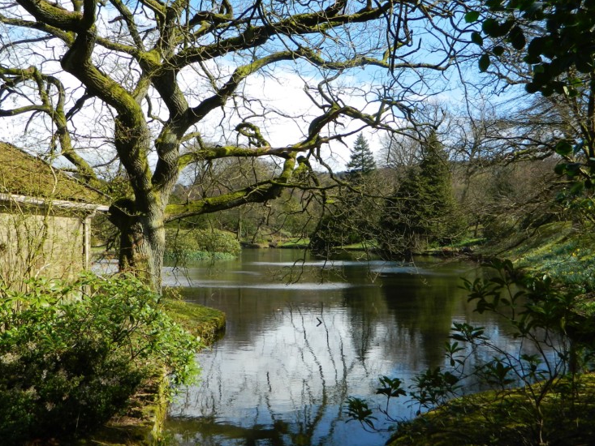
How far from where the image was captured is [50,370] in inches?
204

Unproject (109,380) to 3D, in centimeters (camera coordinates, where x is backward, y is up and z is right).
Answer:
(-542, -149, -176)

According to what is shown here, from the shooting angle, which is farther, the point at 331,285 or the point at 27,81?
the point at 331,285

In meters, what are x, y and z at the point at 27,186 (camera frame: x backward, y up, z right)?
(-8.96, 0.57, -4.16)

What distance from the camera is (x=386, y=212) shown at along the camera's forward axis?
1205 cm

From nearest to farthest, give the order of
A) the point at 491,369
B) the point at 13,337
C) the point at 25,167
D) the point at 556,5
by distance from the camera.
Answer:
the point at 556,5 < the point at 491,369 < the point at 13,337 < the point at 25,167

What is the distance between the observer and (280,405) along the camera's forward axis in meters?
8.42

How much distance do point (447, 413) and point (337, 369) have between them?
185 inches

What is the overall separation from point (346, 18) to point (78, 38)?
437cm

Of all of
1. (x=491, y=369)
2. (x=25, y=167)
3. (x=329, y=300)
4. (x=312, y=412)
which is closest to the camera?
(x=491, y=369)

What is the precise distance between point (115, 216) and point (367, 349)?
5.74 metres

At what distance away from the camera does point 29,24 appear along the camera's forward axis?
32.0 feet

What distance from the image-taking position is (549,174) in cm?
1461

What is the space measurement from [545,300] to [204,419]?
5453 mm

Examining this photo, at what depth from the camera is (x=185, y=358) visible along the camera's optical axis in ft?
21.0

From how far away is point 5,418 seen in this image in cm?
430

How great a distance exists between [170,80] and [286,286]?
12.1 meters

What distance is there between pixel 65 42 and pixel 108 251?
440 centimetres

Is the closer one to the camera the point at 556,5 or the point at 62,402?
the point at 556,5

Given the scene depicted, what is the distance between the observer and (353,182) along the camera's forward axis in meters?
14.7

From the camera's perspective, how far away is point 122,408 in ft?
18.6

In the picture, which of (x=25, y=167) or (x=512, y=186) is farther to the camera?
(x=512, y=186)

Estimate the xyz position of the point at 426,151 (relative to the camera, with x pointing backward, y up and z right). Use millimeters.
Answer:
(-10821, 1352, 2439)
